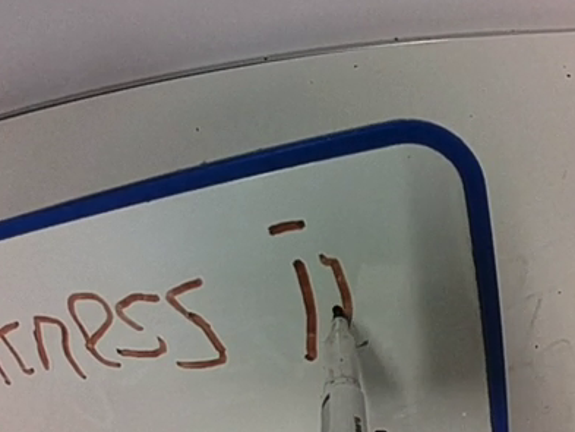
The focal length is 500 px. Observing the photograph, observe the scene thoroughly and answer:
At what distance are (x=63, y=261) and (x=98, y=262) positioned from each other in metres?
0.01

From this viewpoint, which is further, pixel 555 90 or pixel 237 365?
pixel 555 90

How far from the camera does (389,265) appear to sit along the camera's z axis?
137 mm

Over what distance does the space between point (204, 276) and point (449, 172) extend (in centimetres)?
7.5

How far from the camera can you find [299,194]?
0.437 feet

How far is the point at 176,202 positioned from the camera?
0.14 m

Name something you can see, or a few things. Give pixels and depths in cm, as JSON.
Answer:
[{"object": "slim white marker", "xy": [341, 397], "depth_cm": 10.6}]

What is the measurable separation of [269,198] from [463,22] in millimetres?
459

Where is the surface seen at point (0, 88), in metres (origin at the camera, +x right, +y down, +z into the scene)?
(-0.459, -0.198, 0.699)

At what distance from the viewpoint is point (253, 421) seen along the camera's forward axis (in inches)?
6.45

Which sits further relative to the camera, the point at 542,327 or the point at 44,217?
the point at 542,327

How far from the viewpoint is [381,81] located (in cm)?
46.4

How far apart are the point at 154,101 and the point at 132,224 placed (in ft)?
1.49

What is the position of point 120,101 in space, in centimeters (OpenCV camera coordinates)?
(-20.6, -13.8, 58.7)

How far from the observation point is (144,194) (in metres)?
0.14

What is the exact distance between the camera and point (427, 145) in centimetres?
12.5

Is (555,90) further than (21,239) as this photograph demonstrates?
Yes

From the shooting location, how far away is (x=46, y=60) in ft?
2.10
